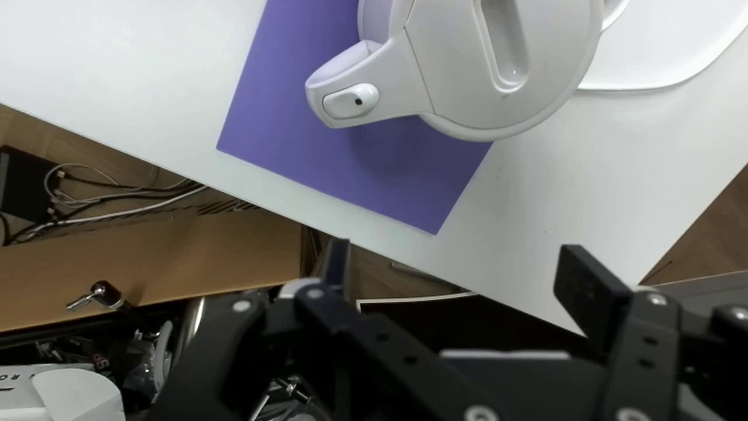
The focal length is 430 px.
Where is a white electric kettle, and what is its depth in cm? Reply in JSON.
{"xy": [474, 65], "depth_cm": 23.9}
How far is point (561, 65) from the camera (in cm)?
24.4
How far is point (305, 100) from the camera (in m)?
0.41
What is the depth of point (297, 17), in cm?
38.2
